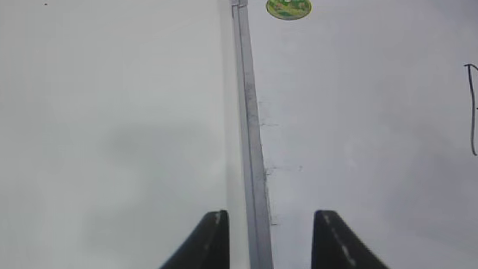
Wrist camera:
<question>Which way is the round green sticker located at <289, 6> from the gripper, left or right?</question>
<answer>right</answer>
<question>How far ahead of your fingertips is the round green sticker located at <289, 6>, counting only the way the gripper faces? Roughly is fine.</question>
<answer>43 cm</answer>
